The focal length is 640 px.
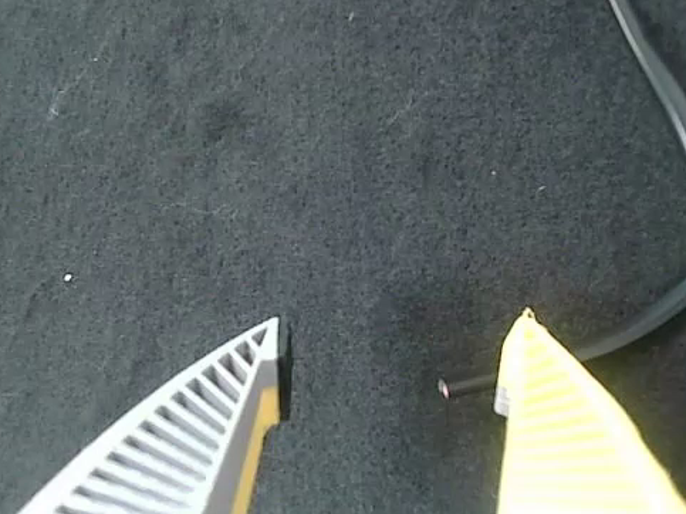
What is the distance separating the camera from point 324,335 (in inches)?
5.98

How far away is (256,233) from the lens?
161 millimetres

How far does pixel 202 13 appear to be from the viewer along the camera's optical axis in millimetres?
175

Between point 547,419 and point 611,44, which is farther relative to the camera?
point 611,44

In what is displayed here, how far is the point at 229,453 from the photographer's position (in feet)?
0.30

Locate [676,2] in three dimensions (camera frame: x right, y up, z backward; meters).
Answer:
(0.071, 0.054, -0.139)

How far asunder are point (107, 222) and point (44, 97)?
0.153 ft

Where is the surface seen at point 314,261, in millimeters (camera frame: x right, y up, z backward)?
(-7, -1, -155)

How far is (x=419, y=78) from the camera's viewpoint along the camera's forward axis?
153 millimetres

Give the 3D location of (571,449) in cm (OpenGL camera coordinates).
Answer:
(3.5, -2.9, -10.2)

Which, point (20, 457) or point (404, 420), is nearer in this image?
point (404, 420)

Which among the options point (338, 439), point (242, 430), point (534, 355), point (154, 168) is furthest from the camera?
point (154, 168)

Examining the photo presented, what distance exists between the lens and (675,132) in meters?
0.14

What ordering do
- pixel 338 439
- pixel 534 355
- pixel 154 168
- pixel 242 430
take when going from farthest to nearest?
pixel 154 168
pixel 338 439
pixel 534 355
pixel 242 430

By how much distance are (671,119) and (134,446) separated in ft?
0.39

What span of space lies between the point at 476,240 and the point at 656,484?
64 mm

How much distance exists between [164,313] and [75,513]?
0.09 m

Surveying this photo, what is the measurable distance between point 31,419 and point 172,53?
0.11m

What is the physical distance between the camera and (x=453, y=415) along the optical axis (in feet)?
0.46

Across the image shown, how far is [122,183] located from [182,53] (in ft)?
0.13

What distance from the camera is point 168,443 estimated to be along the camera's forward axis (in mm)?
93

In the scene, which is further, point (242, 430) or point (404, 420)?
point (404, 420)

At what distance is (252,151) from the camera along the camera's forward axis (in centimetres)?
16.4
